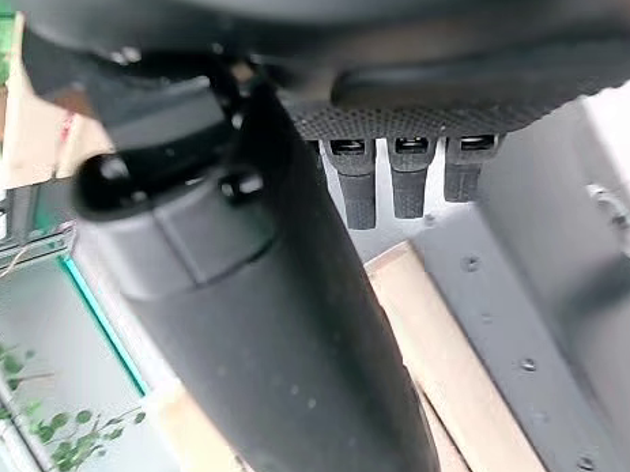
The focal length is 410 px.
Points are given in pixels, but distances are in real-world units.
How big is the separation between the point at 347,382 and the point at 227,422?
19 mm

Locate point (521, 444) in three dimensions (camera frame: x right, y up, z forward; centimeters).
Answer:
(15.8, -15.9, 28.7)

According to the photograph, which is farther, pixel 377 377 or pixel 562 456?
pixel 562 456

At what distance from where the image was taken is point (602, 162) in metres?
0.544

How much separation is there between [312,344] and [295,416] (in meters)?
0.012

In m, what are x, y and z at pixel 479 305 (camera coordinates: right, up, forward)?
(0.115, -0.048, 0.272)

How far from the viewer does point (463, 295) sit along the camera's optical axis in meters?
0.277

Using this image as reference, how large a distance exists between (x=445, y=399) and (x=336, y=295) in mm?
265

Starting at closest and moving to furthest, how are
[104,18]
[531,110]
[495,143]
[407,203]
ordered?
[104,18] < [531,110] < [495,143] < [407,203]

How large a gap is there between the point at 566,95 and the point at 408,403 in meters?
0.059

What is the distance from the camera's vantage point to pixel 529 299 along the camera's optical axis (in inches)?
11.34

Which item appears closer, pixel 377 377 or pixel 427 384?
pixel 377 377

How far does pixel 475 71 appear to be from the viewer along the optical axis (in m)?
0.052

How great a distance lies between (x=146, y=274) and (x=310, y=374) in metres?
0.027

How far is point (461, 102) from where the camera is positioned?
0.209ft

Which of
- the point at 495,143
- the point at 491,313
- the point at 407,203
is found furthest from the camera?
the point at 491,313

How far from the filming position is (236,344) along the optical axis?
56 mm

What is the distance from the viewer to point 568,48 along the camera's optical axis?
0.048 m

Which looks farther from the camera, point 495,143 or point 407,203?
point 407,203

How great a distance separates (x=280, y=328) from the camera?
57 millimetres

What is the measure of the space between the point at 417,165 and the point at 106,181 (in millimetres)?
115

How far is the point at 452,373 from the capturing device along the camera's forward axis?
29.0 centimetres

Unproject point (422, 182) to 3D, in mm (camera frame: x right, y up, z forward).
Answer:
(45, 22, 167)
